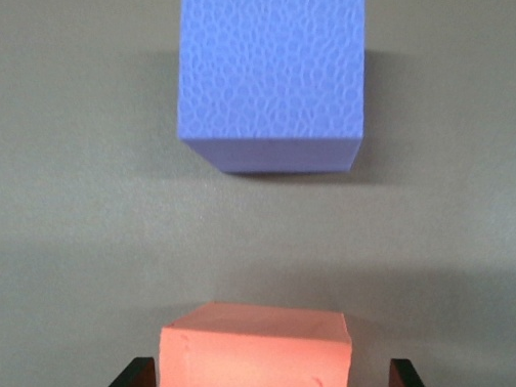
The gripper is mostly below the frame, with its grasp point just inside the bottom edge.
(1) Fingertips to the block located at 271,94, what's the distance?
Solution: Roughly 11.3 cm.
